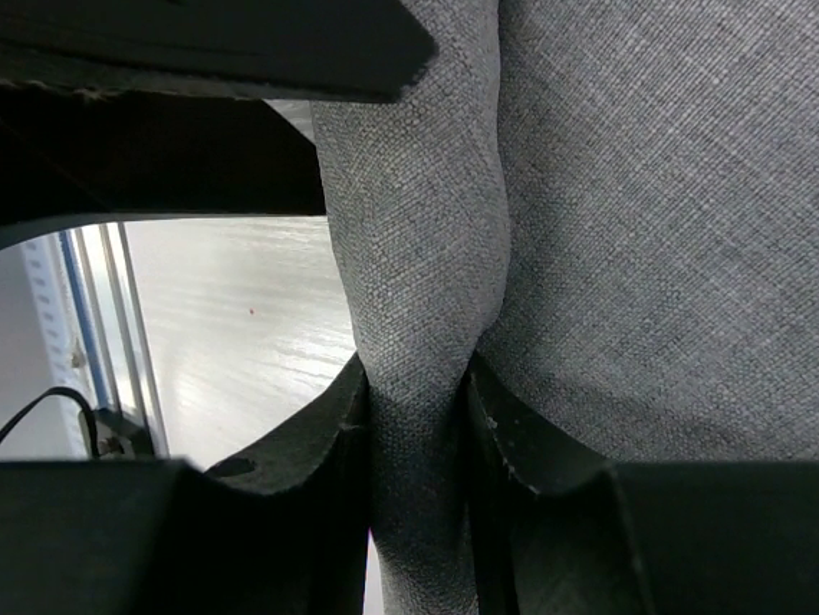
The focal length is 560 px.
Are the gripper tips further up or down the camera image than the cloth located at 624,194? Down
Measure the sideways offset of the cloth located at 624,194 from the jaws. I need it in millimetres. Right by 43 mm
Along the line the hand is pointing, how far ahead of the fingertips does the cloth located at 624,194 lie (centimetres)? 0.8 cm
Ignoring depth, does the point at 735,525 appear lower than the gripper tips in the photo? Yes
